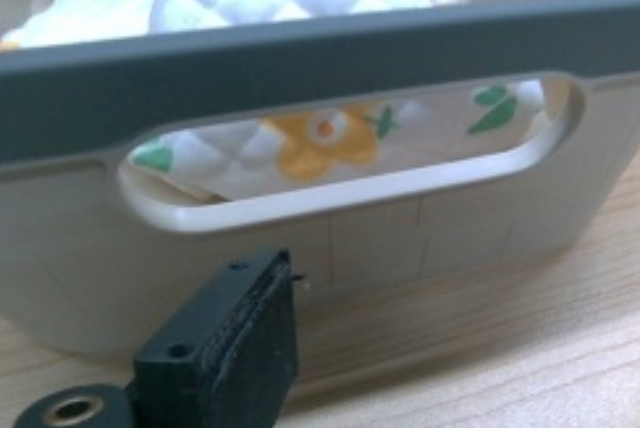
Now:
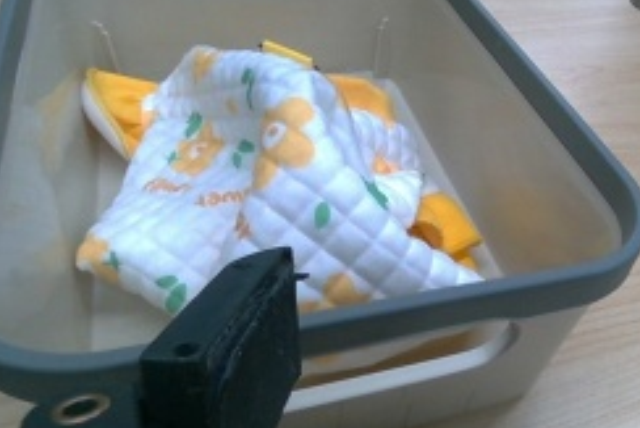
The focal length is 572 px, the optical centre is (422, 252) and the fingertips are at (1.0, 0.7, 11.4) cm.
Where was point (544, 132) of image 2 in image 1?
out of view
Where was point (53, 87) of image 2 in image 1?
out of view
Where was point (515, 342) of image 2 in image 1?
[575, 129]
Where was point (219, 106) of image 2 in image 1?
out of view
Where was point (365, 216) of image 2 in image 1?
out of view
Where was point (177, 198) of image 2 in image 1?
out of view
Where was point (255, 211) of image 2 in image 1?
out of view
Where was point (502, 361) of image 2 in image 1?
[554, 168]
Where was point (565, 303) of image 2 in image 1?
out of view
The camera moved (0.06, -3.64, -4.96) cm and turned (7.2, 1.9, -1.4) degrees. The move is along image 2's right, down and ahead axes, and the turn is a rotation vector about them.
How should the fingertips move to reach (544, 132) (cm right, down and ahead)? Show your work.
In image 1: out of view, so can't triangulate
Depth ≈ 22.6 cm
Right of the camera = (x − centre x) × depth / focal length = (544 − 422) × 22.6 / 572 = 4.8 cm
Down from the camera = (y − centre y) × depth / focal length = (132 − 252) × 22.6 / 572 = -4.7 cm
From the fingertips = (right, down, depth) − fingertips = (4.8, -4.7, 22.6) − (1.0, 0.7, 11.4) = (3.8, -5.4, 11.2) cm
Would closing now pinch that exact spot? no
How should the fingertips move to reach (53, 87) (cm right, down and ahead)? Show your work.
In image 1: out of view, so can't triangulate
Depth ≈ 23.8 cm
Right of the camera ≈ -15.5 cm
Down from the camera ≈ -6.9 cm
From the fingertips = (right, down, depth) − fingertips = (-15.5, -6.9, 23.8) − (1.0, 0.7, 11.4) = (-16.5, -7.6, 12.4) cm
Would closing now pinch that exact spot? no
